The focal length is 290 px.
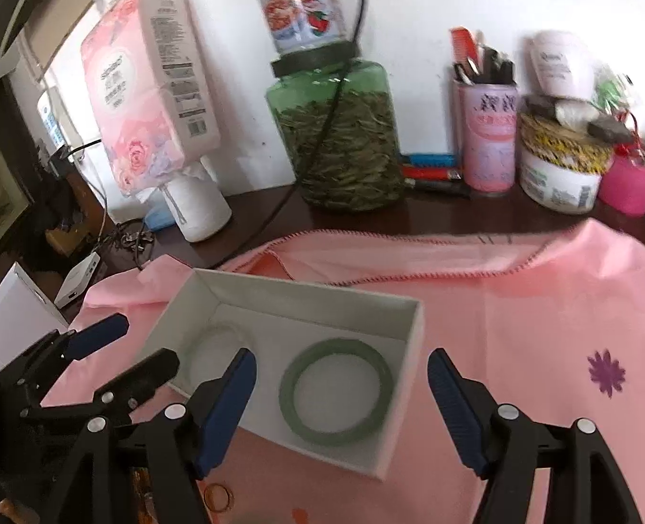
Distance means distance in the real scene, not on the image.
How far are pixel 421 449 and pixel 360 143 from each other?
240 mm

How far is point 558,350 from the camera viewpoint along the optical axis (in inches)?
5.29

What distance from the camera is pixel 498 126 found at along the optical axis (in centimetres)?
21.4

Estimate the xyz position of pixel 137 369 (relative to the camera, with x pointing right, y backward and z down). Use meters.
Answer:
(-0.096, -0.120, 0.053)

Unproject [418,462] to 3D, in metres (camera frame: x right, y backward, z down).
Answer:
(0.050, -0.123, 0.107)

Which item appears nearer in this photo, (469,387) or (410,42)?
(469,387)

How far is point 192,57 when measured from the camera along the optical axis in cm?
25.8

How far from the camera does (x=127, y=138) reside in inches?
10.19

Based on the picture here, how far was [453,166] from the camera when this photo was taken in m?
0.309

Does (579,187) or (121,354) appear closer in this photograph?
(579,187)

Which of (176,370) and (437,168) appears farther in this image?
(437,168)

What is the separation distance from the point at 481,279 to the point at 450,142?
0.643 feet

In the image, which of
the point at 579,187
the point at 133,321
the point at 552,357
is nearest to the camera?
the point at 552,357

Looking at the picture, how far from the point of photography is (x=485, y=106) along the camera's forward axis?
20.6 cm

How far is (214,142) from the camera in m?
0.311

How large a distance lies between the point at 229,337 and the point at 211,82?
12.37 inches

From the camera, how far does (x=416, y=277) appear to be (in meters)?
0.209

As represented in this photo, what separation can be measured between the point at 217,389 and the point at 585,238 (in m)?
0.254

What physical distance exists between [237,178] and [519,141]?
37.6 centimetres

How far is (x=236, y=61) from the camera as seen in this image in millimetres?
286

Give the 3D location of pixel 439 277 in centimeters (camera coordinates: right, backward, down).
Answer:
(8.6, -20.4, 1.1)

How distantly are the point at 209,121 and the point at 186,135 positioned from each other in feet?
0.163

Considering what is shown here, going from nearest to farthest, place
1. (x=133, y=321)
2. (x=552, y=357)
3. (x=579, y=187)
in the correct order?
(x=552, y=357), (x=579, y=187), (x=133, y=321)
